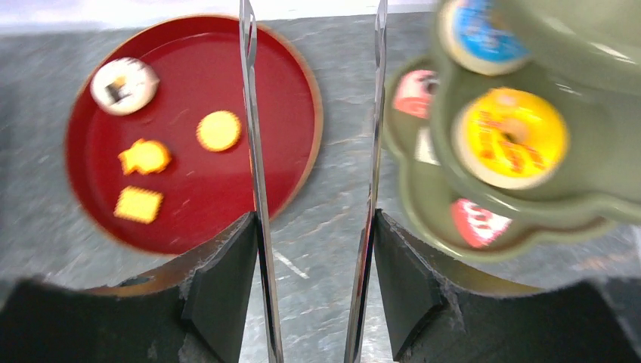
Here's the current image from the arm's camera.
(1) Say right or left: where are the gripper jaws relative to the yellow donut at (219, 126) in the photo?
Solution: Right.
(2) Do your fingertips sit right of the white donut at (125, 79)? True or false?
Solution: True.
(3) do the fingertips overshoot the yellow donut at (219, 126) when the gripper goes 20 in forward? True or false?
Solution: True.
